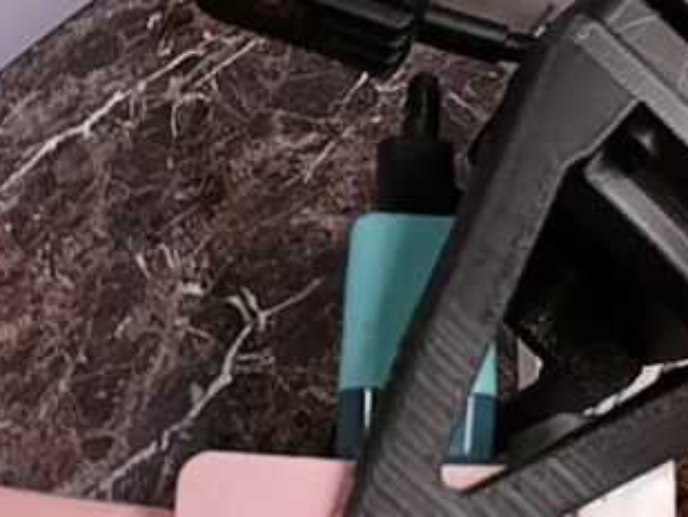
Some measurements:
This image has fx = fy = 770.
what is distance of the spot at pixel 375,317 to the camera
Reply in plain English. -> 13.0 centimetres or so.
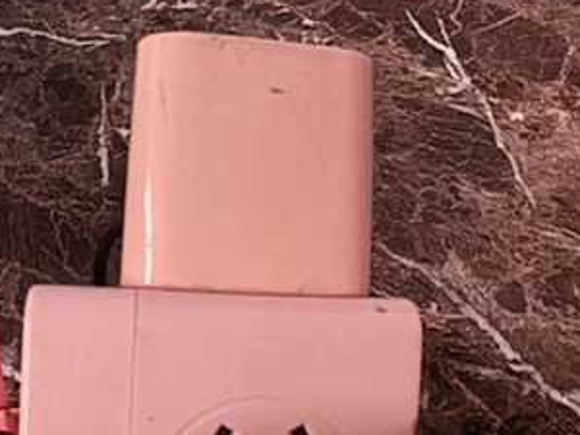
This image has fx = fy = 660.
what is distance of the spot at pixel 80,24 to the camera
Reply in plain English. -> 46.7 centimetres or so.
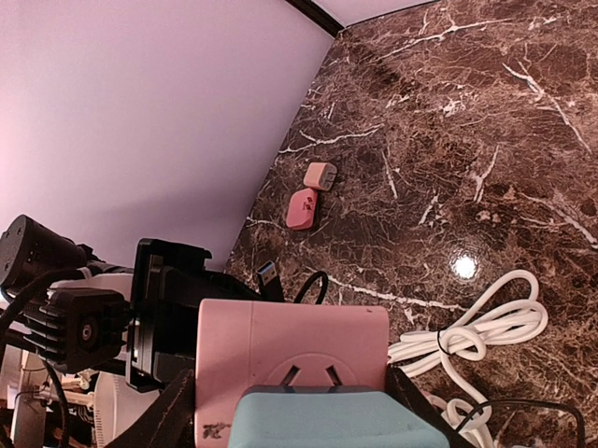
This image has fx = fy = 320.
what is distance of the spot at pixel 186,240 to the camera
Reply in plain English. -> 69.3 centimetres or so.
